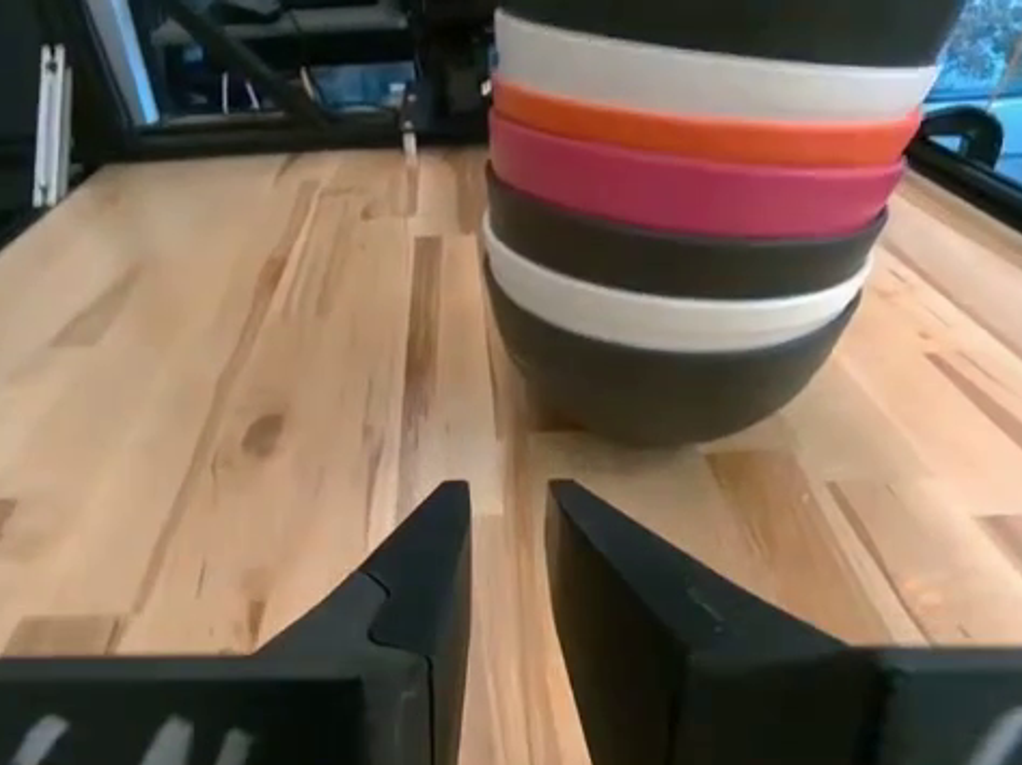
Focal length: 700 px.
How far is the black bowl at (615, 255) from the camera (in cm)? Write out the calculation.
True size ~ 12.9 cm
Opposite edges: (491, 221), (866, 262)
Size in pixels = sqrt((866 - 491)**2 + (262 - 221)**2) = 377 px
Distance from the camera = focal length * true size / size in pixels = 700 * 12.9 / 377 = 24.0 cm
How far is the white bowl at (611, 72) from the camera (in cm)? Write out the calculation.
True size ~ 12.7 cm
Opposite edges: (498, 51), (920, 105)
Size in pixels = sqrt((920 - 498)**2 + (105 - 51)**2) = 425 px
Distance from the camera = focal length * true size / size in pixels = 700 * 12.7 / 425 = 20.9 cm
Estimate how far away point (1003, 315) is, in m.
0.379
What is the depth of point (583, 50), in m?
0.201
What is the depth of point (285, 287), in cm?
45.2
